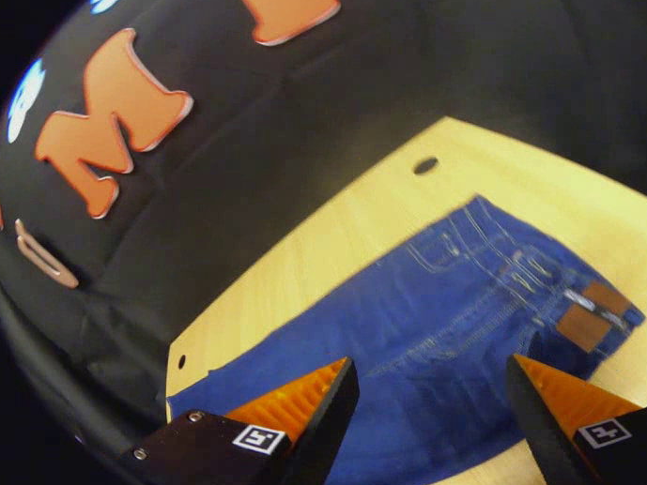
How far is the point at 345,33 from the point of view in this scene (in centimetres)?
43.0

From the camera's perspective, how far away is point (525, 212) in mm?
316

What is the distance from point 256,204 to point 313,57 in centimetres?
35.9

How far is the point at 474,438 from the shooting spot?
18.0 cm

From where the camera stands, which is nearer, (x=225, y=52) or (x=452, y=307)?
(x=452, y=307)

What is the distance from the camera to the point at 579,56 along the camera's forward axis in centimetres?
32.9

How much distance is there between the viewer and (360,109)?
55.4cm

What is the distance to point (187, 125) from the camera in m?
0.489

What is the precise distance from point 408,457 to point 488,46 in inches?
32.01

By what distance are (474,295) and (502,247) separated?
78 mm

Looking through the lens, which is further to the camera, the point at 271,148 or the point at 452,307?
the point at 271,148

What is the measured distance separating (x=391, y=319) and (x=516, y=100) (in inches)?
24.54

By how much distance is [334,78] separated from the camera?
49.7cm

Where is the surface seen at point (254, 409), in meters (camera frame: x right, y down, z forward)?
(-0.034, 0.073, 0.101)

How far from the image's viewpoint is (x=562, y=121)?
0.477 metres

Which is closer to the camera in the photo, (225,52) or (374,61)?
(225,52)

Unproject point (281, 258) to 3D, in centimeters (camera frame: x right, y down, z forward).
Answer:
(-9.9, 4.1, 68.9)

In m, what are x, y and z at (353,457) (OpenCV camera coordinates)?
(0.006, 0.258, 0.245)

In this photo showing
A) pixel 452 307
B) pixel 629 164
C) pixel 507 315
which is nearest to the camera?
pixel 507 315

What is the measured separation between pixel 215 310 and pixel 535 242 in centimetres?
77.4

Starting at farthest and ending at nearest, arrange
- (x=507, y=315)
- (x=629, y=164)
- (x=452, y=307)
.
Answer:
(x=629, y=164)
(x=452, y=307)
(x=507, y=315)

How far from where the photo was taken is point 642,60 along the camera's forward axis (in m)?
0.207

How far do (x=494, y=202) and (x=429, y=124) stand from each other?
0.349m
